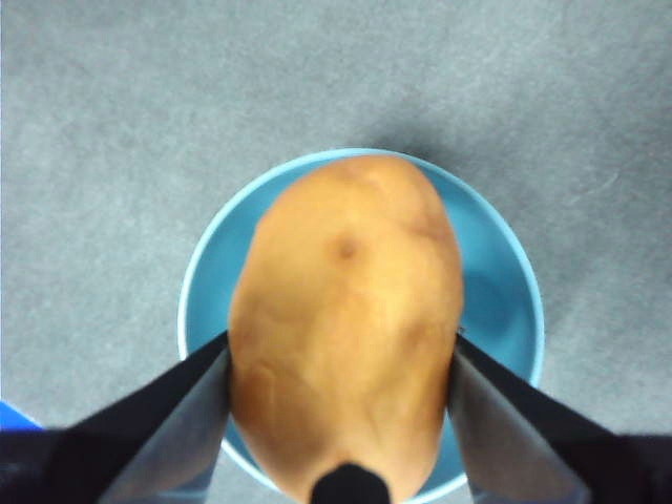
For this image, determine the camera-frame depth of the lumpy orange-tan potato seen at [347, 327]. Roughly 9.1 cm from the viewpoint.
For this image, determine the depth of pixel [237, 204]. Roughly 16.4 cm from the viewpoint.
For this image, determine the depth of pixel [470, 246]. Roughly 18.0 cm from the viewpoint.
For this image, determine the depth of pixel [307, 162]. Roughly 16.1 cm from the viewpoint.
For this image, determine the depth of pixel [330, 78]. Roughly 21.1 cm from the viewpoint.
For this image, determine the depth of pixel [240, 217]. Roughly 17.1 cm from the viewpoint.
